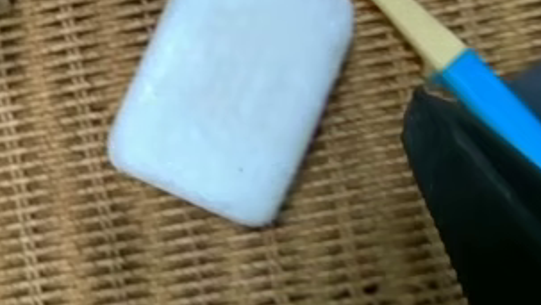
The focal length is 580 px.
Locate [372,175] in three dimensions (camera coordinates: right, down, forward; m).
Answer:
(0.035, 0.008, 0.217)

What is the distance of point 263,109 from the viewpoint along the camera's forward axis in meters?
0.18

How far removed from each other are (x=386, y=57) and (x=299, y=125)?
0.05 metres

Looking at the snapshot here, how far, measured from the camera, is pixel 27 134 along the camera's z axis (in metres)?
0.19

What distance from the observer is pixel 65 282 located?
0.643ft

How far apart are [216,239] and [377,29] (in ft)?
0.31

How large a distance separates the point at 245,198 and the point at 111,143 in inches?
1.79

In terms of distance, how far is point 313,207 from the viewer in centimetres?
21.4

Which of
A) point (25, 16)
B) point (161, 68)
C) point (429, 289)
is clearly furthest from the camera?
point (429, 289)

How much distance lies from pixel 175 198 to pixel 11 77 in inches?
2.90

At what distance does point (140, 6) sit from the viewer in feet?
0.67

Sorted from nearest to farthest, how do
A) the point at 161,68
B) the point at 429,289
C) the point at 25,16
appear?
the point at 161,68, the point at 25,16, the point at 429,289

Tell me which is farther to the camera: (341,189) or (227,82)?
(341,189)

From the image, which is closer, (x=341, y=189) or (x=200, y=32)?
(x=200, y=32)

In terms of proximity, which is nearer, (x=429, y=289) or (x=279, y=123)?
(x=279, y=123)

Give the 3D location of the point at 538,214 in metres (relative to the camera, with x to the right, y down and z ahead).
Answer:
(0.040, 0.009, 0.099)

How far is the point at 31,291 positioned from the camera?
0.19 meters

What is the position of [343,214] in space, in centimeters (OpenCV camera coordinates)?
(2.5, 2.2, 21.5)

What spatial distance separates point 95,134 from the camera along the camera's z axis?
0.655 feet

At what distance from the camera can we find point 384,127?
0.721 ft

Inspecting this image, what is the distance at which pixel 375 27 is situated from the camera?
0.722ft

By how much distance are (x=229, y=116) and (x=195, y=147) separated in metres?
0.01

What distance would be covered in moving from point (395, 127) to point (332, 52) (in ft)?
0.15
